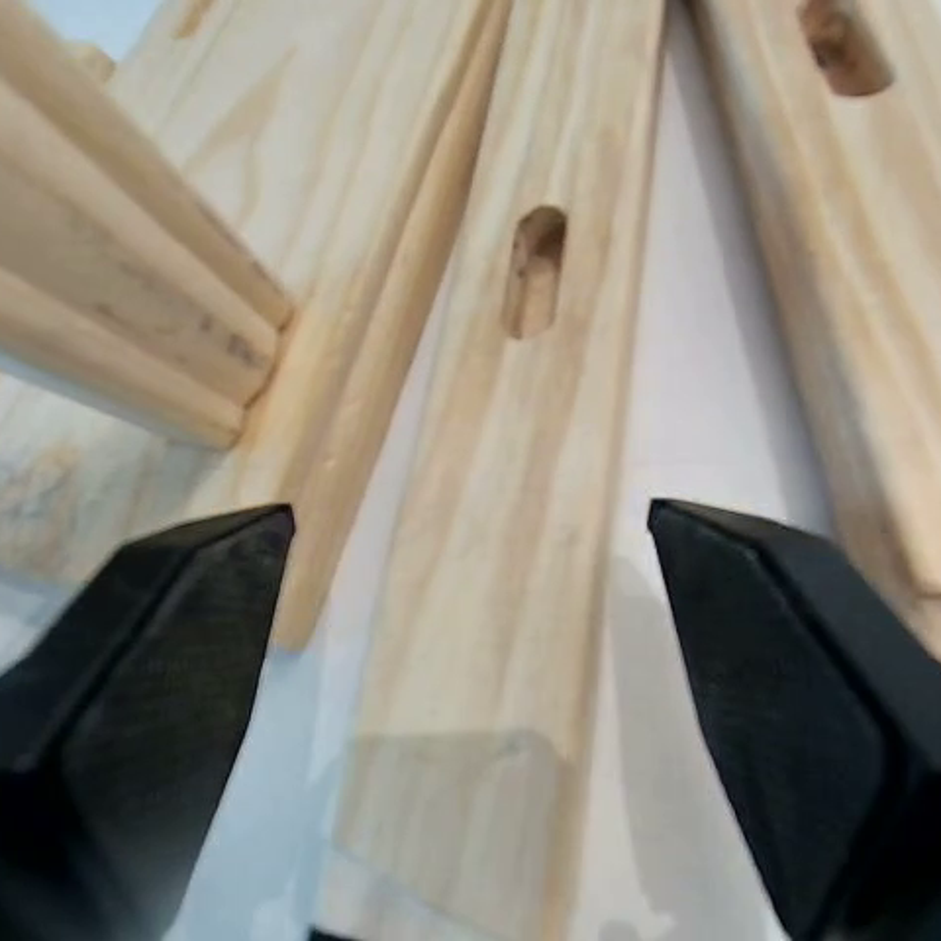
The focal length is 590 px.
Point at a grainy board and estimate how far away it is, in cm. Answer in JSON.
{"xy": [469, 749], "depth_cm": 10.4}
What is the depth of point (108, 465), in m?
0.15
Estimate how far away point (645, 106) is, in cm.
14.8
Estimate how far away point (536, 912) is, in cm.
9.3
